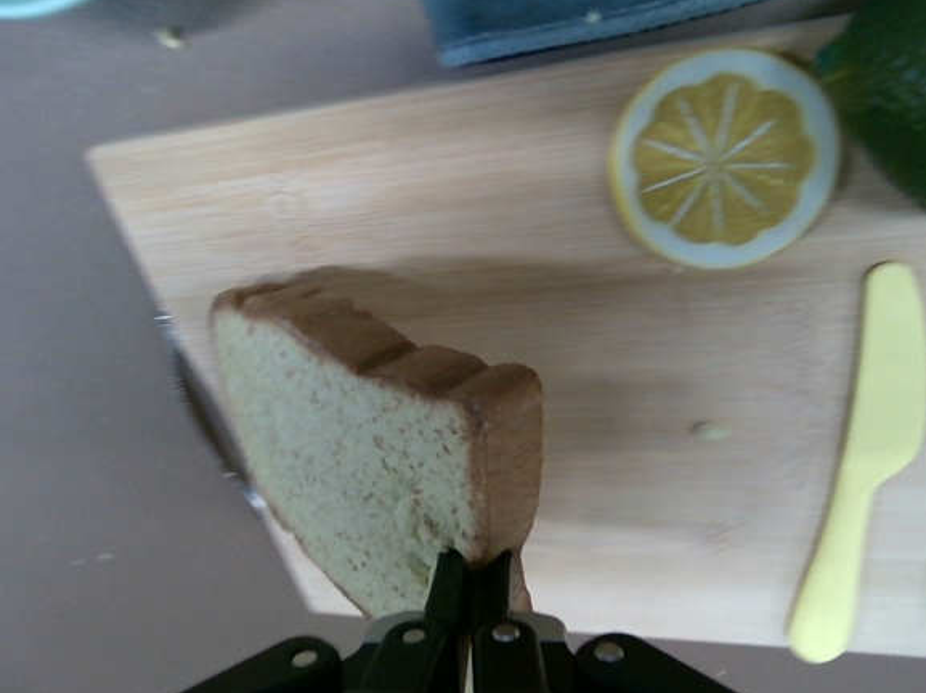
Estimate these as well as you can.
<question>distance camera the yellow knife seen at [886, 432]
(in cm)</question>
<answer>19.8 centimeters</answer>
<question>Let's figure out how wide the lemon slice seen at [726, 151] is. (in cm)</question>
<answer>5.9 centimeters</answer>
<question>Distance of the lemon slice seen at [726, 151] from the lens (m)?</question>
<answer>0.164 meters</answer>
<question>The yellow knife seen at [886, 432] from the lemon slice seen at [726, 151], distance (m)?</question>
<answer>0.107 meters</answer>
